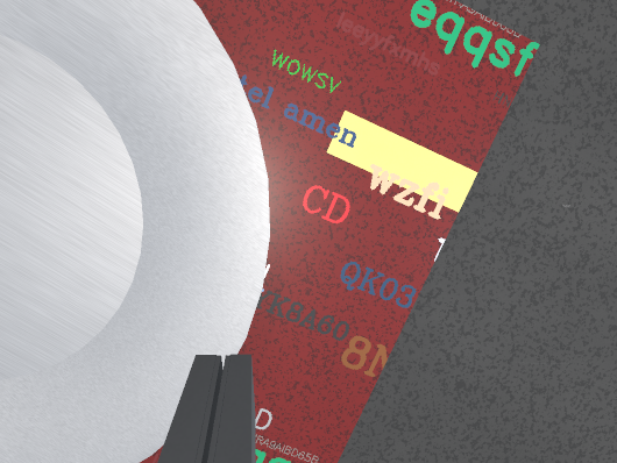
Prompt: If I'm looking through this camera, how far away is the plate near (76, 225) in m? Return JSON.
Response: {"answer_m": 0.175}

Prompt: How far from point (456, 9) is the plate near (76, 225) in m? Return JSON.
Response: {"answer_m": 0.194}

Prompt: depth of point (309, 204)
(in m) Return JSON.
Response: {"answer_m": 0.187}

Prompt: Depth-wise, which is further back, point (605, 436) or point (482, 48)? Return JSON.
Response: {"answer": "point (605, 436)"}

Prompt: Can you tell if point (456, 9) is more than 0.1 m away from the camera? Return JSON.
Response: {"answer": true}

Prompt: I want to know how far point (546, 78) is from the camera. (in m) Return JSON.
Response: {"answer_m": 0.191}

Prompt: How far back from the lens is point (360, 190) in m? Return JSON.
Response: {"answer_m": 0.188}

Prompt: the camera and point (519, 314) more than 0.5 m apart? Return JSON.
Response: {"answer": false}

